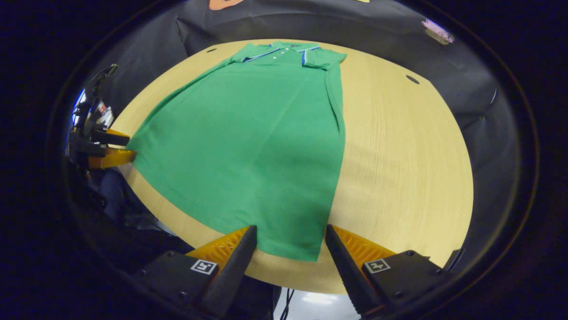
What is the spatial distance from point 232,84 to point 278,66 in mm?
119

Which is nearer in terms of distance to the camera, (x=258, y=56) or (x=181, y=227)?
(x=181, y=227)

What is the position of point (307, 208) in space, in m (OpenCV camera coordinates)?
(0.023, 0.055, 0.143)

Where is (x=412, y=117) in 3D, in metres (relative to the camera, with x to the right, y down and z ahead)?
(0.251, -0.099, 0.205)

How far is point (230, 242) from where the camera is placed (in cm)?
10.2

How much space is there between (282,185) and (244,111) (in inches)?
5.67

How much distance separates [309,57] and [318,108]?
0.24m

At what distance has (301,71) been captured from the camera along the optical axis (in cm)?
27.2

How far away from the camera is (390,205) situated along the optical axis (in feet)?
0.45

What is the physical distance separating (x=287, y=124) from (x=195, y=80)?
298 mm

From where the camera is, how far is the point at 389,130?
18.9cm

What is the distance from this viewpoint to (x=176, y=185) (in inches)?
6.37

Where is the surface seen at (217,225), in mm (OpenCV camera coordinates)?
(-73, 80, 138)

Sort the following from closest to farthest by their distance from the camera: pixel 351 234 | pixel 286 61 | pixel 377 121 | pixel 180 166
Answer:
pixel 351 234, pixel 180 166, pixel 377 121, pixel 286 61

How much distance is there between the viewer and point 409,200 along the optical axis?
0.444 ft

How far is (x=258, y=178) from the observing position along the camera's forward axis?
0.16m

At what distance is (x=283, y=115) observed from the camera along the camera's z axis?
20.7cm

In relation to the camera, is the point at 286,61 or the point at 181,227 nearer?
the point at 181,227

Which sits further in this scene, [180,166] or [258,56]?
[258,56]

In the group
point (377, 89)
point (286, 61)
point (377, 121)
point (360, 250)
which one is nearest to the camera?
point (360, 250)

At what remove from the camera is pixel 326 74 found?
263 mm

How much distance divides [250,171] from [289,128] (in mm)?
81

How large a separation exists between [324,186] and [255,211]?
3.08 inches
